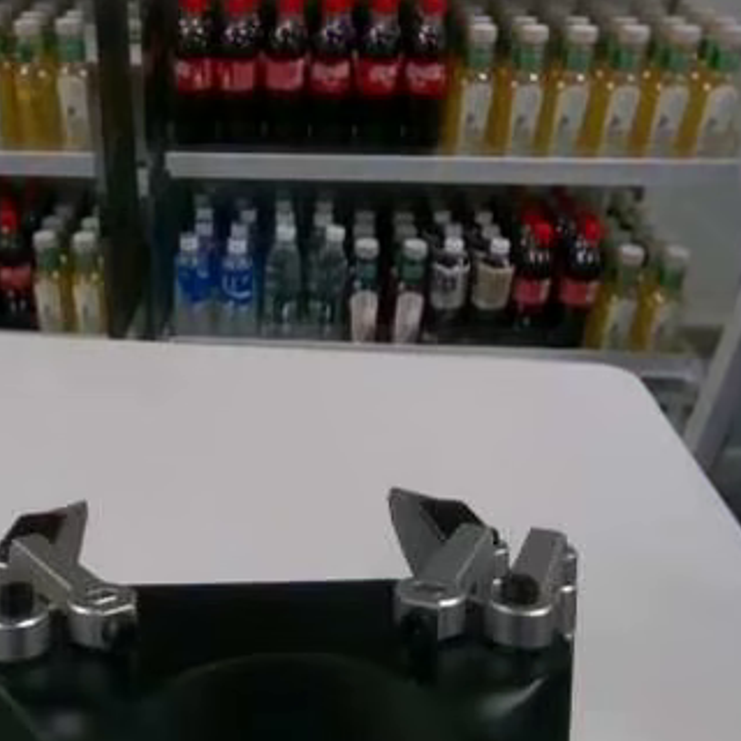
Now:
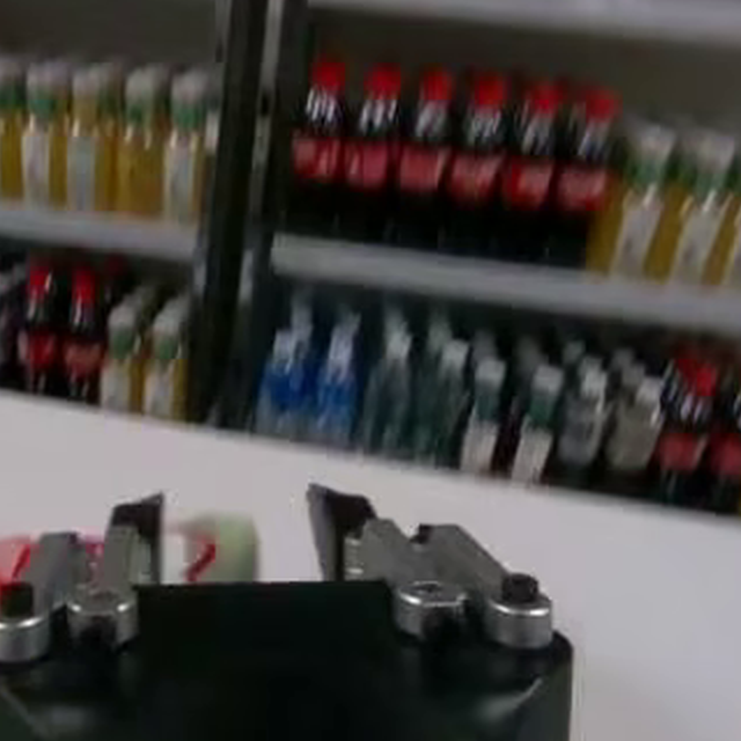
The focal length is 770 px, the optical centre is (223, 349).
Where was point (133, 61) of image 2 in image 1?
[20, 3]
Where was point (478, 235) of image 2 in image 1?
[342, 126]
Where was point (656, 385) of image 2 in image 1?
[506, 239]
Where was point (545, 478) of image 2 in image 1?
[422, 330]
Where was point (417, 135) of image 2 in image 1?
[279, 42]
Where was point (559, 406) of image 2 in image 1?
[427, 267]
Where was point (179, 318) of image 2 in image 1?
[95, 231]
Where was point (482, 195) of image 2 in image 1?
[340, 91]
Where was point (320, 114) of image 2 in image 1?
[191, 33]
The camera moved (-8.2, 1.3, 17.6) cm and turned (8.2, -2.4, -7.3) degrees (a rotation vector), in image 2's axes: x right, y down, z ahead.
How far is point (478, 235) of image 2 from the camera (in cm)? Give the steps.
Same point in image 1: (342, 126)
Lens distortion: small
Corrected for the turn = (342, 126) rotated by (-8.2, 2.4, 7.3) degrees = (391, 258)
Parallax in x = 391 - 478 = -87 px
Pixels from centre = 391 - 223 = 168 px
Depth = (focal length * move right - pixels from centre * move ahead) / parallax = (770 * (-8.2) - 168 * 17.6) / (-87) = (-6314 - 2956.8) / (-87) = -9270.8 / (-87) = 106.6 cm
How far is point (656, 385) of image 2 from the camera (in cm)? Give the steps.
Same point in image 1: (506, 239)
Lens distortion: small
Corrected for the turn = (506, 239) rotated by (-8.2, 2.4, 7.3) degrees = (546, 388)
Parallax in x = 546 - 656 = -110 px
Pixels from centre = 546 - 223 = 323 px
Depth = (focal length * move right - pixels from centre * move ahead) / parallax = (770 * (-8.2) - 323 * 17.6) / (-110) = (-6314 - 5684.8) / (-110) = -11998.8 / (-110) = 109.1 cm
